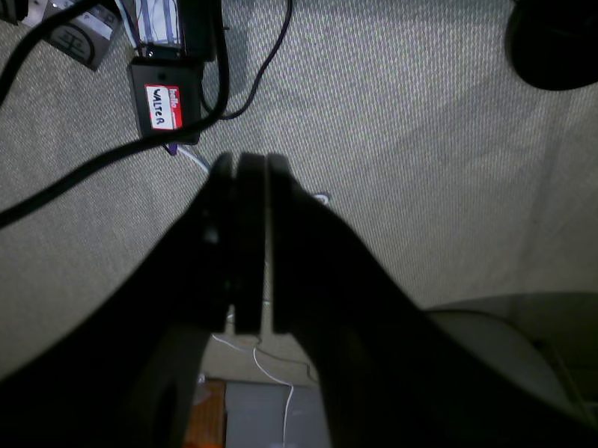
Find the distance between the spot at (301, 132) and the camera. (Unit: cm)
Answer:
69.6 centimeters
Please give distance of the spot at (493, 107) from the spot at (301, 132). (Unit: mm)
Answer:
310 millimeters
